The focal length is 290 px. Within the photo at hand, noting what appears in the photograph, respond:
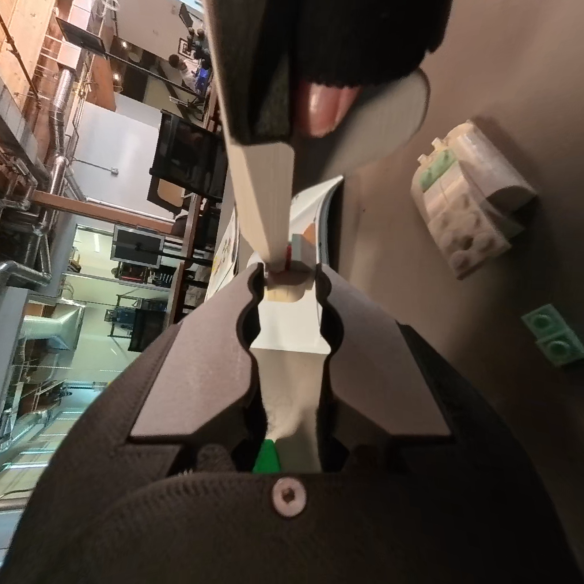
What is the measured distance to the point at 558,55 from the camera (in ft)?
0.329

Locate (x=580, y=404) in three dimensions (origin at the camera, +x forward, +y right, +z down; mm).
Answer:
(79, 78, 30)

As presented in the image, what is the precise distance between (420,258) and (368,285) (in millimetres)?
37

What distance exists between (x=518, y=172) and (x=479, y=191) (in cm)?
2.0

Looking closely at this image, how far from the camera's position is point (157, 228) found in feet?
15.676

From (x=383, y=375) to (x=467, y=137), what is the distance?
0.097 metres

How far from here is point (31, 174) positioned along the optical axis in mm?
3936

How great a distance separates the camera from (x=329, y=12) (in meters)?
0.056

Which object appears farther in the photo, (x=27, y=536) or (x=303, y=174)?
(x=303, y=174)

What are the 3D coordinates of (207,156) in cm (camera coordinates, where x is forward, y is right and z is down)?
(207.5, -59.5, -94.8)

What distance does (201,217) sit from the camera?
2.404 metres

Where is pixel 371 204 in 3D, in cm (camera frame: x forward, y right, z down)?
(18.0, 4.8, -5.4)

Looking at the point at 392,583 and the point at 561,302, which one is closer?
the point at 392,583

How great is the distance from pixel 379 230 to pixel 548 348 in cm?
10.1

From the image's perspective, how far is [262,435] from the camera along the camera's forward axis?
23.6cm

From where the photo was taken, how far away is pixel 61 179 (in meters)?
4.657

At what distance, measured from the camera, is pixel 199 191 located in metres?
2.041

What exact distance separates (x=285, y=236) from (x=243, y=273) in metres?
0.029

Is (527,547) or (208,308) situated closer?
(527,547)

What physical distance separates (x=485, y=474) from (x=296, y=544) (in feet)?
0.127

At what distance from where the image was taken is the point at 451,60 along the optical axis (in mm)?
143
